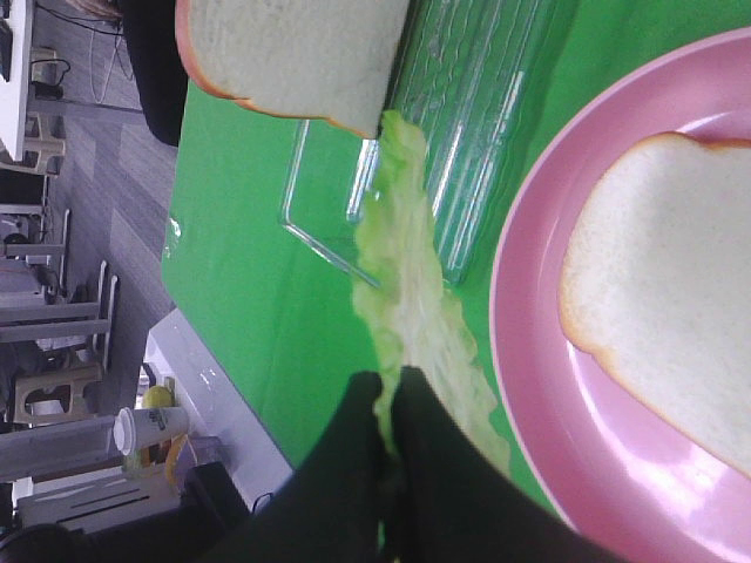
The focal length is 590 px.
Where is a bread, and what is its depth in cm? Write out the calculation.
Pixel: (285, 58)
Edges: (185, 69), (390, 69)
Apparent size = 390 - 185 = 205 px
True size ~ 12.1 cm
Depth = focal length * true size / apparent size = 590 * 12.1 / 205 = 34.8 cm
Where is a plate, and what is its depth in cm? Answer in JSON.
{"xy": [627, 480], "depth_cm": 24.6}
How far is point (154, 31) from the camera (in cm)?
101.8
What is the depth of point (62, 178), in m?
3.700
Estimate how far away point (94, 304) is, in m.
3.204
